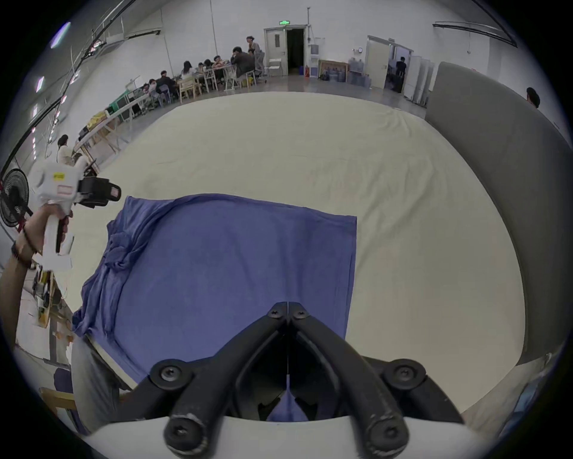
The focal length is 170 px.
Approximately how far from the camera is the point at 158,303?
0.206 meters

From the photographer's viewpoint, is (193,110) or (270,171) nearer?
(270,171)

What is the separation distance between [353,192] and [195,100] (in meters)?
4.998

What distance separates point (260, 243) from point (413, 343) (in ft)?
0.962

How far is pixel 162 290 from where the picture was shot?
22.2cm

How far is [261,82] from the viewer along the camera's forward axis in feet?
11.872

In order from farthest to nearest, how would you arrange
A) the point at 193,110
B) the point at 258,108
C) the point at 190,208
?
the point at 193,110
the point at 258,108
the point at 190,208

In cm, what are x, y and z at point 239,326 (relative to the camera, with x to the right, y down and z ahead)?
(-6.3, 12.9, 19.8)

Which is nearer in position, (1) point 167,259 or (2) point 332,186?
(1) point 167,259

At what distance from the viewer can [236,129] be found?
52.7 cm

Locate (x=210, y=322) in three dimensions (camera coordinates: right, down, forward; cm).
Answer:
(-10.6, 12.9, 19.9)

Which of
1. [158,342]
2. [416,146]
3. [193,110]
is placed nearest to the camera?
[158,342]

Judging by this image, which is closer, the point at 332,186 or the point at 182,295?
the point at 182,295

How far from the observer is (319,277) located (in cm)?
23.3

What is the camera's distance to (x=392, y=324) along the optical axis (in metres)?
0.189

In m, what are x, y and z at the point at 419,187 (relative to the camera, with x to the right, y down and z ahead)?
(0.344, -0.109, 0.342)

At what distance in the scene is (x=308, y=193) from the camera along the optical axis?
33.0 cm

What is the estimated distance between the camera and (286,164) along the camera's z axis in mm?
387

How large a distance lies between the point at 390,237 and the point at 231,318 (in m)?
0.288

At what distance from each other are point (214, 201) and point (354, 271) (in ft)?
0.952

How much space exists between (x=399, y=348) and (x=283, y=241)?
0.811 feet

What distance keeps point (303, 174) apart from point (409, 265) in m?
0.281

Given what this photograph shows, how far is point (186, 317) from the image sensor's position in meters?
0.199
